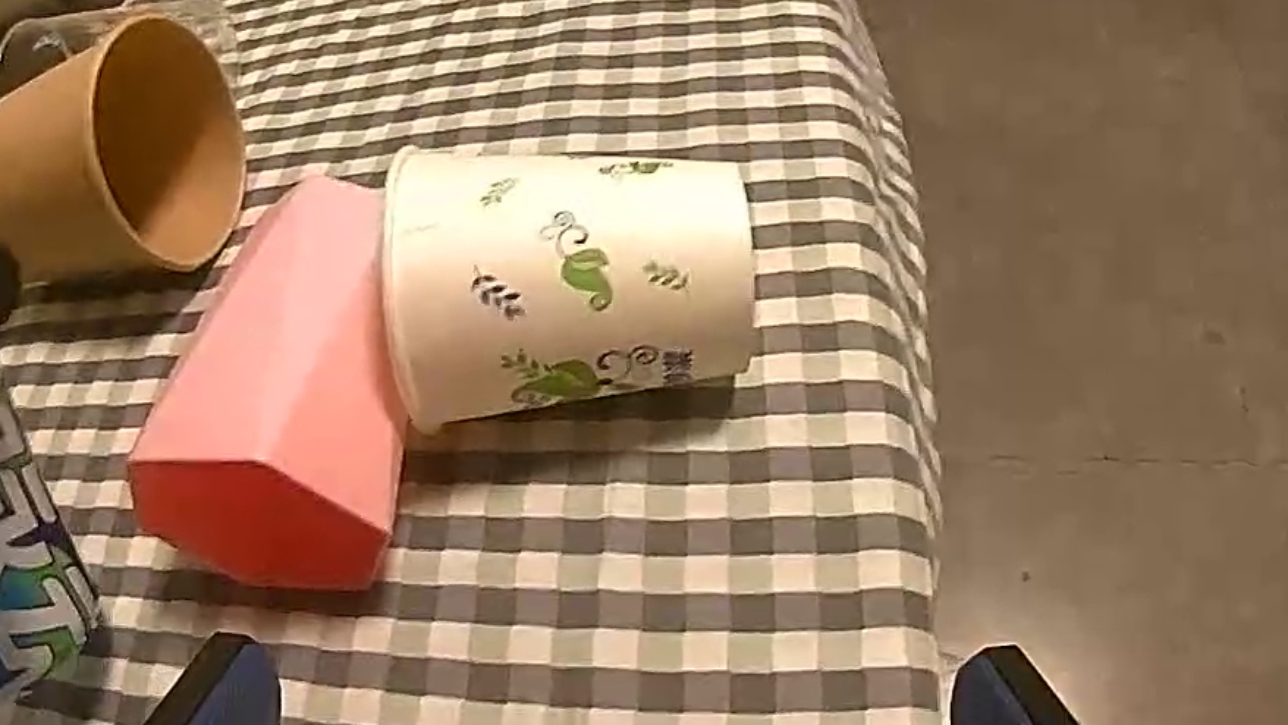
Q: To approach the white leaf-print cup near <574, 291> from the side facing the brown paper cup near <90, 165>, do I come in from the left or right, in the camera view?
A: left
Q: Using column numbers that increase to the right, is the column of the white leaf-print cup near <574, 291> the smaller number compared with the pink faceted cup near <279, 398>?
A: no
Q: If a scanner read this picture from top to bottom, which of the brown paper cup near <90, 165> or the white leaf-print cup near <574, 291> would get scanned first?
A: the brown paper cup
